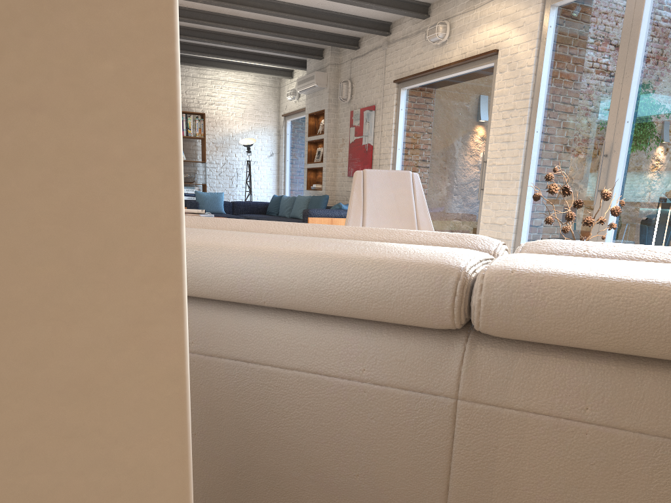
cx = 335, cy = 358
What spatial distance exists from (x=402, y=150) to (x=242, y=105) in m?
4.84

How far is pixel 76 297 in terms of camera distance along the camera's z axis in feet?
1.32

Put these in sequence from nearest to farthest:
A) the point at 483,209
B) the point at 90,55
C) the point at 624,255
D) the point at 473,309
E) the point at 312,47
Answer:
the point at 90,55 < the point at 473,309 < the point at 624,255 < the point at 483,209 < the point at 312,47

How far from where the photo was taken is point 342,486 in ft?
2.86

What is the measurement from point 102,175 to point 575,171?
18.2 feet

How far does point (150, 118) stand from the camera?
0.39 metres

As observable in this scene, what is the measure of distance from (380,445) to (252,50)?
9993 millimetres

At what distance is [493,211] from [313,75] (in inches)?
181

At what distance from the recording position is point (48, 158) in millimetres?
374

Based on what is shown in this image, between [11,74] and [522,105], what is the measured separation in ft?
19.8

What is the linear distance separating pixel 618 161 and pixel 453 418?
15.8 feet

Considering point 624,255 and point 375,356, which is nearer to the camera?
point 375,356

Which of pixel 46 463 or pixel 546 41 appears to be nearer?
pixel 46 463

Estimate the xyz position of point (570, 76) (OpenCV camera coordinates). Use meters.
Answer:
(2.11, -2.53, 5.14)

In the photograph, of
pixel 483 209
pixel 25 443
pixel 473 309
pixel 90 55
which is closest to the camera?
pixel 90 55

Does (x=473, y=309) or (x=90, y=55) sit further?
(x=473, y=309)

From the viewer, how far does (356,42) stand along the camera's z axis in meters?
8.33

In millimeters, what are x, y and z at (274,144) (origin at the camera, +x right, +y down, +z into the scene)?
(-1228, -4330, 11578)

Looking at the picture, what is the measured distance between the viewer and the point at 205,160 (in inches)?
422

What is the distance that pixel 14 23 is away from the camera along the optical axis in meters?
0.35

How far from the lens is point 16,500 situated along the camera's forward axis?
42 cm

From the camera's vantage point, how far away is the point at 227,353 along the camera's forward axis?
91 cm

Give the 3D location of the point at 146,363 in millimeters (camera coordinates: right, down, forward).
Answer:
(-144, 4, 436)
